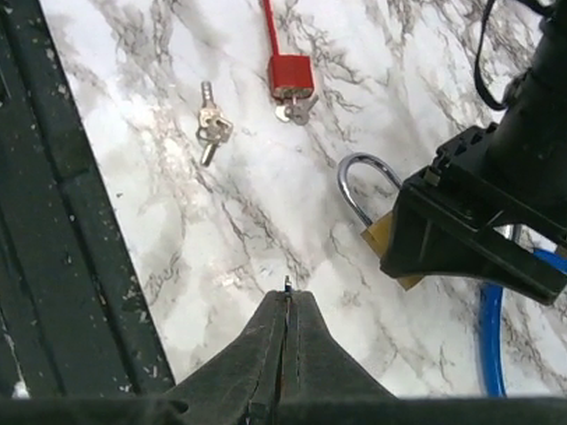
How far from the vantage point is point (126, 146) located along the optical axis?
415mm

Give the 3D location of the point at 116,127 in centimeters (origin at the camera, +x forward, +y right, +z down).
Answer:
(41.8, -12.4, -6.3)

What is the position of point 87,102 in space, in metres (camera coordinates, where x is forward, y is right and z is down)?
(0.419, -0.146, -0.081)

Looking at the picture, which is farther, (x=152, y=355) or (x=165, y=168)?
(x=165, y=168)

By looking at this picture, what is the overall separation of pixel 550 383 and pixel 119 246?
358mm

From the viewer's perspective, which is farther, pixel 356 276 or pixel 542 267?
pixel 356 276

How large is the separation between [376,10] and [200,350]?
33.6cm

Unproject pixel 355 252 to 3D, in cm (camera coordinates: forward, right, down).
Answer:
(43.0, 5.7, 3.2)

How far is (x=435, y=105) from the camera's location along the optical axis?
1.595 ft

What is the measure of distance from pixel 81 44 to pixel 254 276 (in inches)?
8.73

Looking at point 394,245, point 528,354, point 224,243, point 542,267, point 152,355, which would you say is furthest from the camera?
point 528,354

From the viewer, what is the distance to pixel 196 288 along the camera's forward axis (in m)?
0.396

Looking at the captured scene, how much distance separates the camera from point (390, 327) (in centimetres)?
41.8

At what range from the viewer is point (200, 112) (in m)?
0.434

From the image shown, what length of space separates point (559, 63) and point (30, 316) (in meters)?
0.347

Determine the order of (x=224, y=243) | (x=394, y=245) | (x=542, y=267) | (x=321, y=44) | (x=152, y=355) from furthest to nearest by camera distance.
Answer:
1. (x=321, y=44)
2. (x=224, y=243)
3. (x=152, y=355)
4. (x=394, y=245)
5. (x=542, y=267)

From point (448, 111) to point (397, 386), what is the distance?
0.804 ft

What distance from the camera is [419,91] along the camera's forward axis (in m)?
0.487

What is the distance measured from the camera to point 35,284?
37.6 cm

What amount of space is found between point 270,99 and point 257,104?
11mm

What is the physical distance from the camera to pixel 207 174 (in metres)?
0.423

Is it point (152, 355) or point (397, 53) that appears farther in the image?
point (397, 53)

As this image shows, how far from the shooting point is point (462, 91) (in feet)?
1.631
